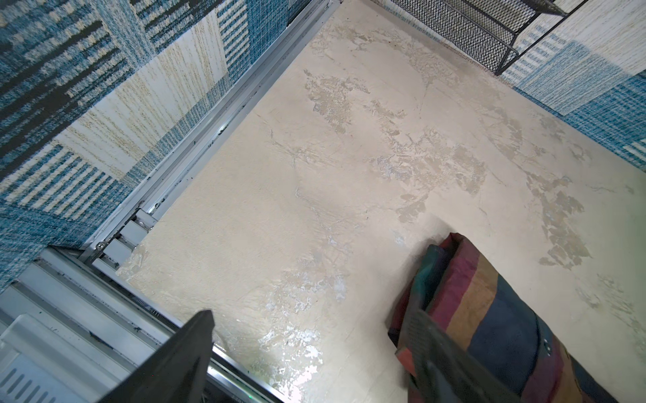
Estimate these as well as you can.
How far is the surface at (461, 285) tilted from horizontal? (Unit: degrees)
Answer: about 3°
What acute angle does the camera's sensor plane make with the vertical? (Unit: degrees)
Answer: about 70°
